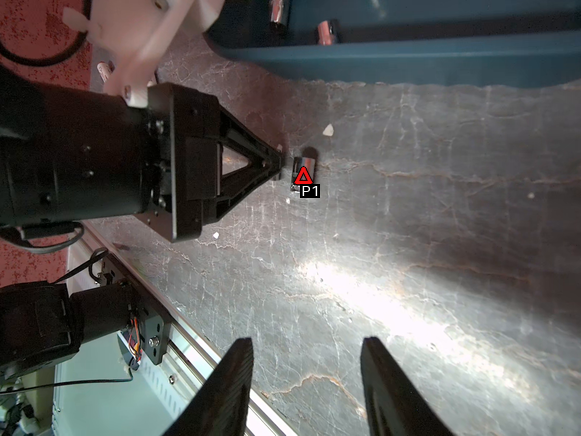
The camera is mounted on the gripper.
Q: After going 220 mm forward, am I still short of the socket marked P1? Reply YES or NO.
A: NO
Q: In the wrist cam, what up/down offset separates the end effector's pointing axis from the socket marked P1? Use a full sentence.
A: Viewed through the wrist-mounted camera, the socket marked P1 is displaced vertically from the gripper's boresight by 30 mm up.
